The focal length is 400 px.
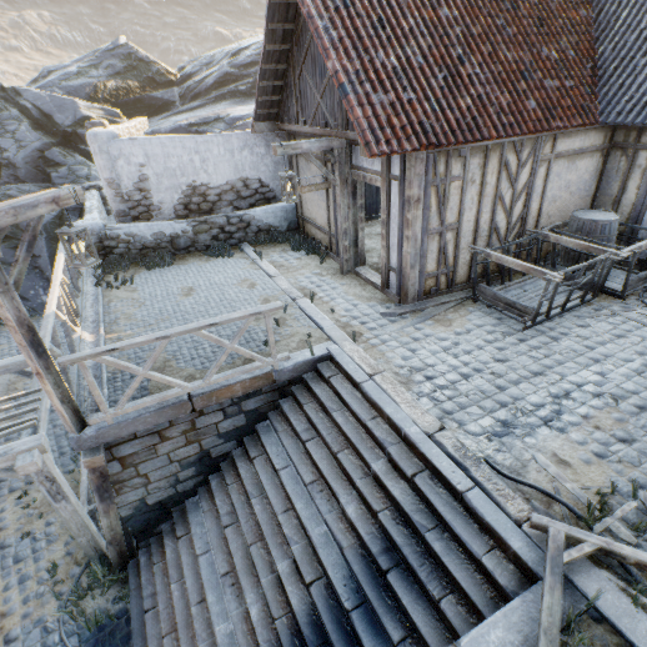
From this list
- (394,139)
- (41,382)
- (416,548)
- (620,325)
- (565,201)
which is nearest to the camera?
(416,548)

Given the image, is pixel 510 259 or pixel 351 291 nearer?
pixel 510 259

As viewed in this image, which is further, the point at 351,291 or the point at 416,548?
the point at 351,291

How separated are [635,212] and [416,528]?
8515 mm

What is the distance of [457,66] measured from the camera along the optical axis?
734 cm

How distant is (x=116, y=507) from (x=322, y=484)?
351 cm

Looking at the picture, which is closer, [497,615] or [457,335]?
[497,615]

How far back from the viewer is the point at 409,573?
4309 mm

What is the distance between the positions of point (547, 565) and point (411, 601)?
58.2 inches

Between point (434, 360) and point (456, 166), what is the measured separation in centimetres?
349

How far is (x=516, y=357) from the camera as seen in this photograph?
640 cm

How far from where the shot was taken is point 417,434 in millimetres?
5111

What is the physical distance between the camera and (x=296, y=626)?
474cm

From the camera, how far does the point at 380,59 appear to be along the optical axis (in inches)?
271

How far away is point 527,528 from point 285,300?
6.27m

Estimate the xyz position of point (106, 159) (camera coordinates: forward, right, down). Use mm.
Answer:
(10699, -5554, -4189)

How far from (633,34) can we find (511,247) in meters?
5.00

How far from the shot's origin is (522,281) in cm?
848

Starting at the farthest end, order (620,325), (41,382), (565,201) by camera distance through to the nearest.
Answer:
1. (565,201)
2. (620,325)
3. (41,382)

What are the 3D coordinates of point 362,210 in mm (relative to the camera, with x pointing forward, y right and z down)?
(9143, 907, -2526)

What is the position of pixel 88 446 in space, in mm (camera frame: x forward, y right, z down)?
(5720, -3340, 1767)

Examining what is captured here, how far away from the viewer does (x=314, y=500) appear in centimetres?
550

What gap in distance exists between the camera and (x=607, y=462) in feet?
14.8
